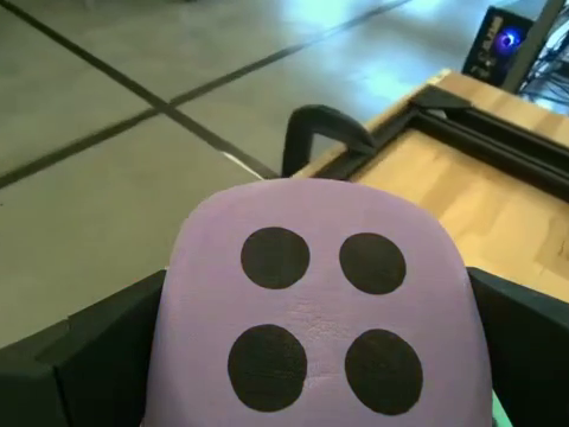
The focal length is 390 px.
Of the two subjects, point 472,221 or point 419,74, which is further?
point 419,74

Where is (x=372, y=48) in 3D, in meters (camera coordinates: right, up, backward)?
(0.621, 1.163, -2.699)

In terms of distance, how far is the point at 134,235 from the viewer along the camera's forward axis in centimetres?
141.5

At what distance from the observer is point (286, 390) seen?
0.078 meters

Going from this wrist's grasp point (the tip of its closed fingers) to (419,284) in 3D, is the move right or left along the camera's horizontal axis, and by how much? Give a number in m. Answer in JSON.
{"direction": "right", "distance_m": 0.022}

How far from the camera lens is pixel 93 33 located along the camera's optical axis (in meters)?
2.550

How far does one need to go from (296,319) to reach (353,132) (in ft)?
1.101

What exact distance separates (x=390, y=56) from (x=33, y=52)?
227.0cm

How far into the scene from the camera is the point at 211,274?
0.291 ft

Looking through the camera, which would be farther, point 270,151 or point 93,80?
point 93,80

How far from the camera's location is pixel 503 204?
39.0cm

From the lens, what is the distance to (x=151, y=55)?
2.400 meters

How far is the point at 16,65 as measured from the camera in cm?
219.7

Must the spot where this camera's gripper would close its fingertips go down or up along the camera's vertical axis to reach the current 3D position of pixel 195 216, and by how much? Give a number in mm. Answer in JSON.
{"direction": "up", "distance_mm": 19}

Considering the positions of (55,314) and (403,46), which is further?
(403,46)

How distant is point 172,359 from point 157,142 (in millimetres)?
1844

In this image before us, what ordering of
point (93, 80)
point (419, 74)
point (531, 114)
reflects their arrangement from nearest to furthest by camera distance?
point (531, 114) < point (93, 80) < point (419, 74)

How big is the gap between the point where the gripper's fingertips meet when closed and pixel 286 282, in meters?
0.023

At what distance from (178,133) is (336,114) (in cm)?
159.1

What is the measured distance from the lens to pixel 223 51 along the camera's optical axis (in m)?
2.500

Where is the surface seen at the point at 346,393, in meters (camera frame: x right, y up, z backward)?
(0.013, -0.037, -0.079)

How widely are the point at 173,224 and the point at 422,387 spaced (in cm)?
145.4

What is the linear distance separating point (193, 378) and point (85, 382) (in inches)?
0.80

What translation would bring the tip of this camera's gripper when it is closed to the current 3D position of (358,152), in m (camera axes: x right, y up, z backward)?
(0.068, 0.084, -0.296)

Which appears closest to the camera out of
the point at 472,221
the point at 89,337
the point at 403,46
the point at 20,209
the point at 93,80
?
the point at 89,337

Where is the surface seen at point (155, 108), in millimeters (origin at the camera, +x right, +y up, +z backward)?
(-666, 543, -1991)

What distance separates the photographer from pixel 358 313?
0.284ft
